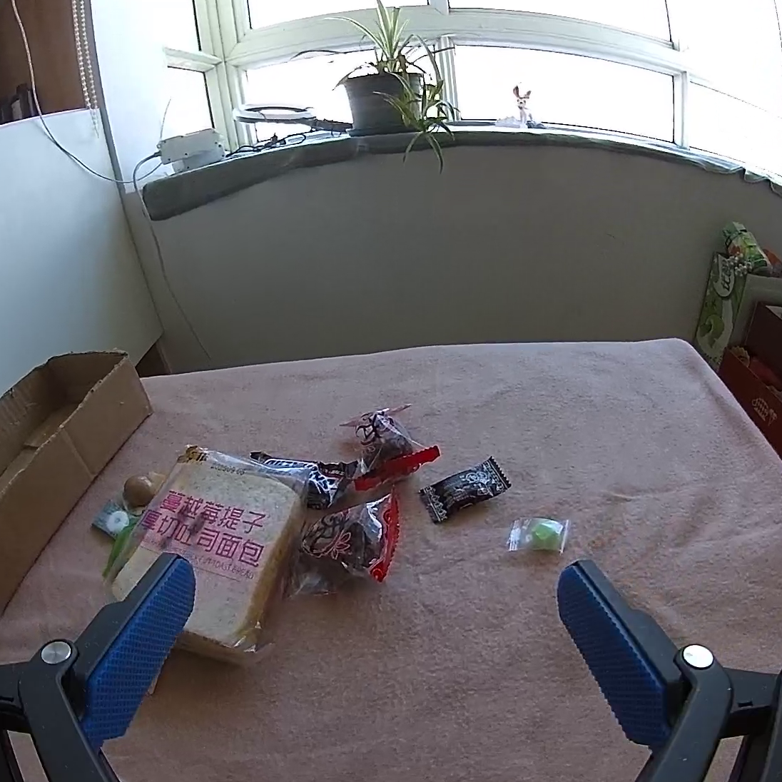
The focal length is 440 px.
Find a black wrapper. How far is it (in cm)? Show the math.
Position in the image: (465, 488)
Edge pixels: (426, 507), (503, 471)
Span in the image = sqrt((503 - 426)**2 + (507 - 471)**2) = 85 px
True span ~ 5.3 cm
Depth = focal length * true span / span in the image = 440 * 5.3 / 85 = 27.4 cm
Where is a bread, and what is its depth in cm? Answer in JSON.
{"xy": [207, 549], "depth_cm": 20.5}
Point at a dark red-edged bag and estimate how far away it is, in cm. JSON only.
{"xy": [346, 545], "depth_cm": 21.4}
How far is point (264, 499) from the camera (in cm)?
22.3
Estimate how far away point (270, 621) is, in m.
0.217
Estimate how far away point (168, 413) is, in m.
0.381
